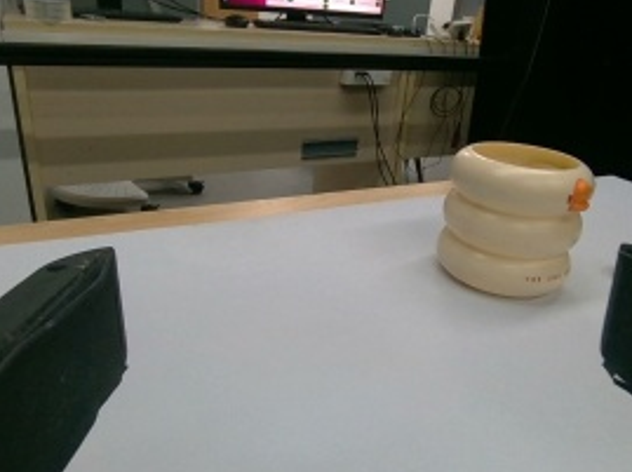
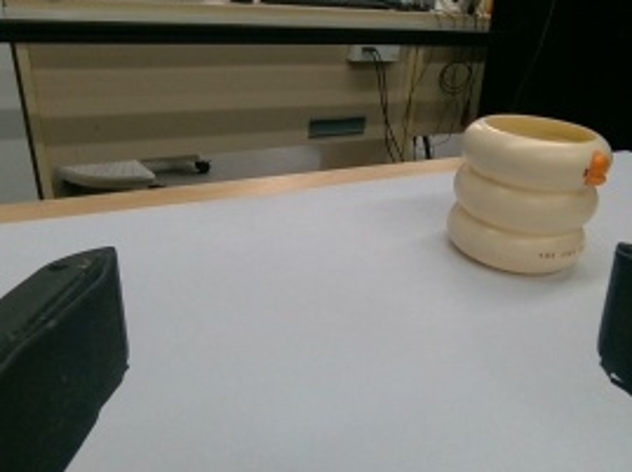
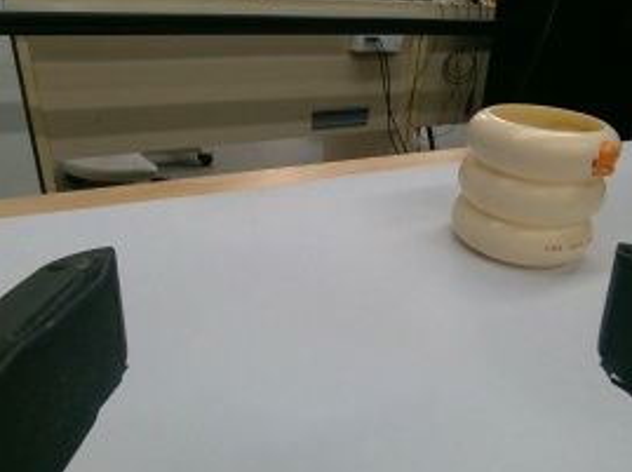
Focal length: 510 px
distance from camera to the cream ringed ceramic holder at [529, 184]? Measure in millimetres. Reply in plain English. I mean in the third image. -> I'd estimate 339 mm.
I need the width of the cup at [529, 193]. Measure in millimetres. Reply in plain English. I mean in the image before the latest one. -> About 99 mm.
